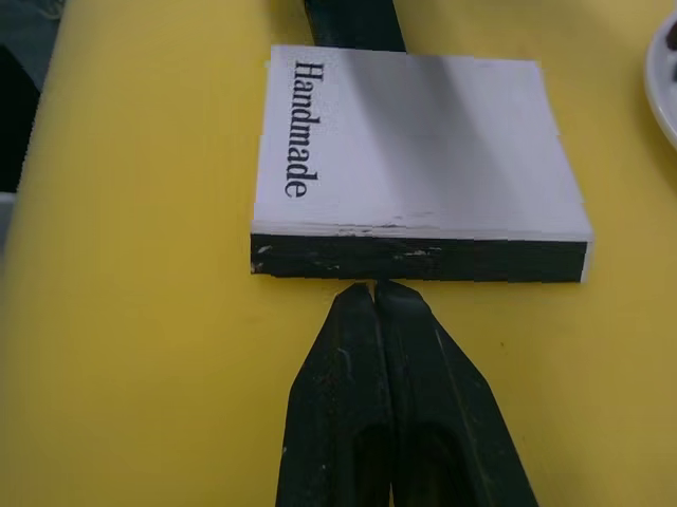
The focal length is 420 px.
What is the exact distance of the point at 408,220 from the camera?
99mm

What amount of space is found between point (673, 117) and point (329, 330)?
116 mm

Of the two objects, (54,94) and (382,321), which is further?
(54,94)

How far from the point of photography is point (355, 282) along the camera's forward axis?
10.0 cm

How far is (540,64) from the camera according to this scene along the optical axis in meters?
0.134

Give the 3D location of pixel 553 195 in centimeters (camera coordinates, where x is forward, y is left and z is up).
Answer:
(10.6, -5.6, 1.5)

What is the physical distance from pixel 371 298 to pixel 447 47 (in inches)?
3.78

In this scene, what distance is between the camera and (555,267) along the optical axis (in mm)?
103

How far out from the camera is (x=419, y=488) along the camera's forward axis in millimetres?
61

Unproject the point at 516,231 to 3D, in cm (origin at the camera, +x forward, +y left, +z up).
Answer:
(10.0, -4.3, 0.5)

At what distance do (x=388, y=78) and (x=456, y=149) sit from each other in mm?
29

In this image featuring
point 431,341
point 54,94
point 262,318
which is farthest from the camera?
point 54,94

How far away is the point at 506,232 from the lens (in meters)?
0.100

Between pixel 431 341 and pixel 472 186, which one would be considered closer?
pixel 431 341

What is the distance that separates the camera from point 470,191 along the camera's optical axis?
4.10 inches

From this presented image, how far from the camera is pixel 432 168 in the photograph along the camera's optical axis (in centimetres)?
10.6

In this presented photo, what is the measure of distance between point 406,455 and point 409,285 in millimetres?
47

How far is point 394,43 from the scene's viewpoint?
0.424ft

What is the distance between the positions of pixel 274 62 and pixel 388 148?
0.138 ft

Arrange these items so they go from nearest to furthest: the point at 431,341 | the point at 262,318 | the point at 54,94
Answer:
the point at 431,341 < the point at 262,318 < the point at 54,94

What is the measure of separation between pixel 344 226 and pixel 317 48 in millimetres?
60

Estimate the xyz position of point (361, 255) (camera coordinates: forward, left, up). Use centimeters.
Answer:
(9.9, -0.5, -0.1)

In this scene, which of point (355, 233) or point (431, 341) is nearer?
point (431, 341)
